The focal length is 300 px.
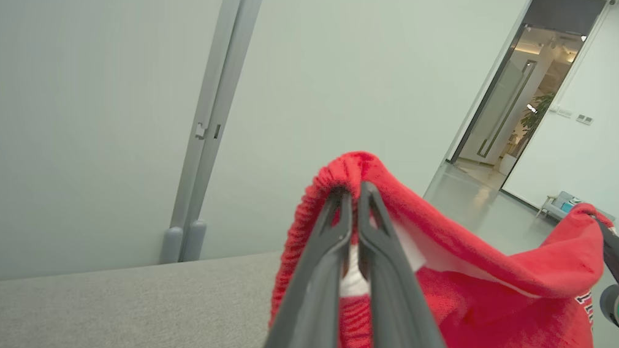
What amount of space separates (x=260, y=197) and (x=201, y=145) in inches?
8.50

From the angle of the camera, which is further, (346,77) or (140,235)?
(346,77)

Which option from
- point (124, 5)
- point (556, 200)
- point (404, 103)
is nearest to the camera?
point (124, 5)

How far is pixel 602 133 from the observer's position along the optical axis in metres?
2.674

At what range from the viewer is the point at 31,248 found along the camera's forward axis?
568 mm

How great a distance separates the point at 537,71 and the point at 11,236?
4734 millimetres

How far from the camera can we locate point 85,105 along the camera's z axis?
1.687ft

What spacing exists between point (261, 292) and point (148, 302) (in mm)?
141

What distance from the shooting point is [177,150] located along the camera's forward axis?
628mm

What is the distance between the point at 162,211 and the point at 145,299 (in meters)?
0.332

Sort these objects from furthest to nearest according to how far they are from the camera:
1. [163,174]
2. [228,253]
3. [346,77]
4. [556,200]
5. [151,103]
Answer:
[556,200], [228,253], [346,77], [163,174], [151,103]

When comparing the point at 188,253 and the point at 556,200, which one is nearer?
the point at 188,253

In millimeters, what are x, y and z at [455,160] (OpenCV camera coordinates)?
(2171, -197, 4235)

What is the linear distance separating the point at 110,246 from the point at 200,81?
38.9 centimetres

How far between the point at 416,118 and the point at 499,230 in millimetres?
1915

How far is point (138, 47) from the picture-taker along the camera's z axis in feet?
1.687

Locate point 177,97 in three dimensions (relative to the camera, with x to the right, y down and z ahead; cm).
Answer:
(-24.6, -14.4, 58.1)

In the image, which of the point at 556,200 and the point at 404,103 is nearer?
the point at 404,103

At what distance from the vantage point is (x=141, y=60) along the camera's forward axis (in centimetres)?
52.5

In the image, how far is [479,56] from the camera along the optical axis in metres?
1.013

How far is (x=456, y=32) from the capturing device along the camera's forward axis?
90.0 centimetres

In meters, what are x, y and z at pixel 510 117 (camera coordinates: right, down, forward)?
(2.711, -0.761, 3.744)

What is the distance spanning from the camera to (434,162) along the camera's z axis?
1156 mm
